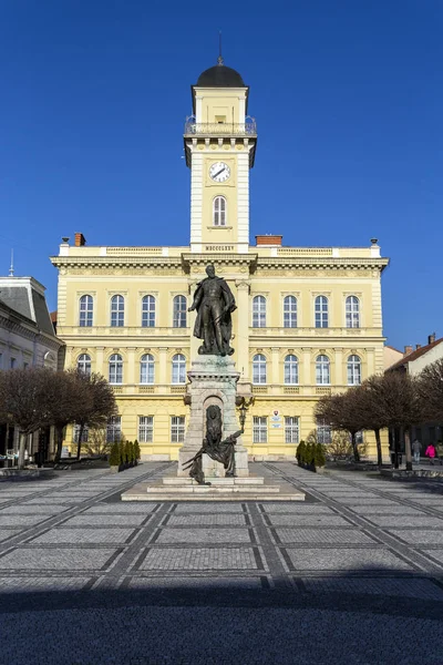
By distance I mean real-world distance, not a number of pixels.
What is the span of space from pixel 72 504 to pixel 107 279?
31.8m

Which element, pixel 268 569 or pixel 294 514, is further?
pixel 294 514

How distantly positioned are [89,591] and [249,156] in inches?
1707

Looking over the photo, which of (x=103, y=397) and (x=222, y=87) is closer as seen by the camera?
(x=103, y=397)

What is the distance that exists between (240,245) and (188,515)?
32931mm

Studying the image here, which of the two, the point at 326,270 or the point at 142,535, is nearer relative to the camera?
the point at 142,535

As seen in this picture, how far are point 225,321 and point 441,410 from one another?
371 inches

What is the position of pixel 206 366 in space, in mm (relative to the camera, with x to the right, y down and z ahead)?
(-453, 1024, 19734)

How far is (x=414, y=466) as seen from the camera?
39000 mm

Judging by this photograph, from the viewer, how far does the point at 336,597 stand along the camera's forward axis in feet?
25.0

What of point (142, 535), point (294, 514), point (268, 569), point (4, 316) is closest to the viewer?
point (268, 569)

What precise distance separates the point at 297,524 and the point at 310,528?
47cm

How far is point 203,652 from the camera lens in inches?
222

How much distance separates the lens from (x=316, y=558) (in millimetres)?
9984

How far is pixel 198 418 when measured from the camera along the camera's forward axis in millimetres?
19344

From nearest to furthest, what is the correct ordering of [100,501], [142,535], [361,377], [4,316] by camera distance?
[142,535] < [100,501] < [4,316] < [361,377]

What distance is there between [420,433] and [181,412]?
23996mm

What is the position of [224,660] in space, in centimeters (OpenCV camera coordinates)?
(2, 274, 544)

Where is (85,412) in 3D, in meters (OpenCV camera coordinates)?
(-7.11, 4.21, 34.09)

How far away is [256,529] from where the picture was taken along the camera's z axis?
498 inches

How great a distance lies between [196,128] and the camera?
47.2m

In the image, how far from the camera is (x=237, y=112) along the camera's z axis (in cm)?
4747

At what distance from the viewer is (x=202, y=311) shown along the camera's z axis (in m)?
20.5
